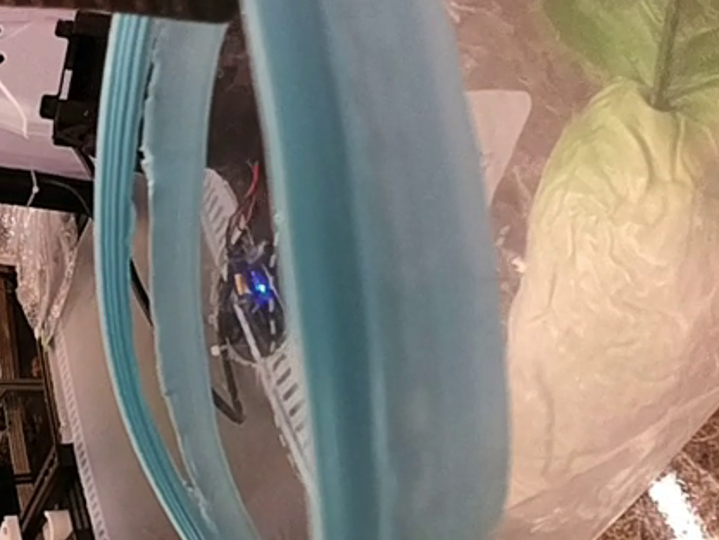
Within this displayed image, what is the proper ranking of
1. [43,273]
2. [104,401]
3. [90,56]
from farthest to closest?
[43,273], [104,401], [90,56]

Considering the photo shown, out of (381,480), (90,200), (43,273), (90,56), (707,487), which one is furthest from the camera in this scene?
(43,273)

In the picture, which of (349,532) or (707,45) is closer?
(349,532)

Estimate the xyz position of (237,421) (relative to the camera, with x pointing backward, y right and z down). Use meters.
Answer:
(-0.388, -0.083, 0.104)

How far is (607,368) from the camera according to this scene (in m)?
0.19

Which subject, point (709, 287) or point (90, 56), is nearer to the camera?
point (709, 287)

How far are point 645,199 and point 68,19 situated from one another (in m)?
0.29

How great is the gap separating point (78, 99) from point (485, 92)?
20.9 centimetres

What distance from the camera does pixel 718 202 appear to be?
0.594 feet

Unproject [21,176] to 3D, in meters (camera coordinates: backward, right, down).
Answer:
(-0.561, -0.362, -0.106)

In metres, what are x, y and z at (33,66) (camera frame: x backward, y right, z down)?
(-0.269, -0.170, -0.112)

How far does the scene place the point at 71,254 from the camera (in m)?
0.65

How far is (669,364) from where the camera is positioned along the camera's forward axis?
190 millimetres

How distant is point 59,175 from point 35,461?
9.234 ft

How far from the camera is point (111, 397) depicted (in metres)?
0.55

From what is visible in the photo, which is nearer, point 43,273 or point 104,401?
point 104,401

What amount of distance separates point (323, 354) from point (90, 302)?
2.062 feet

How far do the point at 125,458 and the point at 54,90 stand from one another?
373 millimetres

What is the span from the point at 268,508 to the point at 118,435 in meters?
0.25

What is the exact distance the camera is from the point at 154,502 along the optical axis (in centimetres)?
46.6

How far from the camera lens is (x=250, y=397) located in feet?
1.25

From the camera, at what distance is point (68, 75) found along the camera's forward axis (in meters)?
0.28

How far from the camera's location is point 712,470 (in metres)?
0.18
